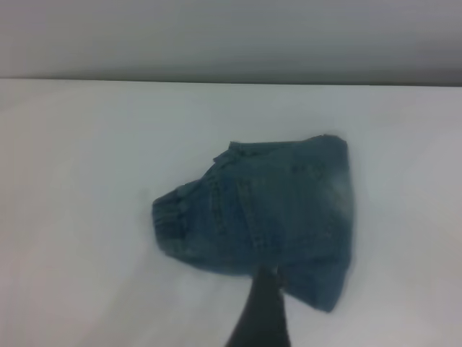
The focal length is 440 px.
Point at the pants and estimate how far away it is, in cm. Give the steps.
Pixel: (266, 210)
Opposite edges: (238, 274), (283, 142)
Apparent size = √((283 - 238)² + (274 - 142)²) = 139 px
Real size ≈ 21.5 cm
Distance = focal length × real size / apparent size = 440 × 21.5 / 139 = 68.1 cm
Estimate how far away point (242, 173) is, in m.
0.658
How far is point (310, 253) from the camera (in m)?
0.588
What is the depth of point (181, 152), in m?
0.780
